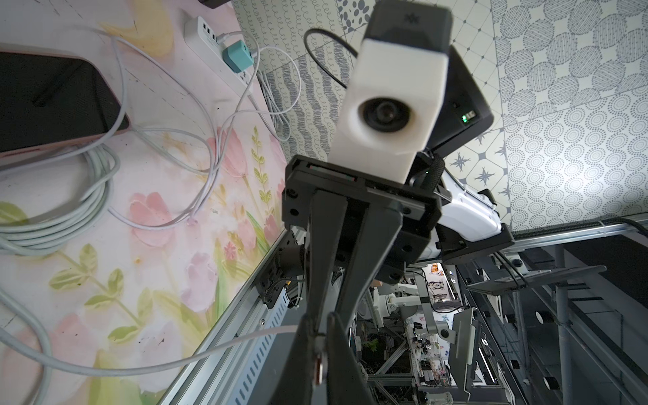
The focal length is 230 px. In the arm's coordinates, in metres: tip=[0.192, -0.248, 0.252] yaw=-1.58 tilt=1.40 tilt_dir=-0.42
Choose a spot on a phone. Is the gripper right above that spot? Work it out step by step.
Phone: at (59, 104)
Spot straight below the gripper: (24, 353)
Error right in the picture ~ -0.088 m (as if seen from straight overhead; perspective puts the point's pixel right of the landing spot)
Error up in the picture ~ 0.170 m
Picture right, in the arm's axes = (cos(yaw), sin(yaw)) = (cos(-1.58), sin(-1.58)) = (-0.009, -1.000)
Picture up, in the arm's axes = (-sin(yaw), cos(yaw)) = (1.000, -0.009)
Move = error right * picture right + error up * picture up = -0.088 * (-0.009, -1.000) + 0.170 * (1.000, -0.009) = (0.171, 0.086) m
Target = tip + move = (0.192, -0.248) + (0.171, 0.086) = (0.363, -0.162) m
Distance to move = sqrt(0.171**2 + 0.086**2) = 0.191 m
Lined up (within 0.02 m)? 0.191 >= 0.02, so no
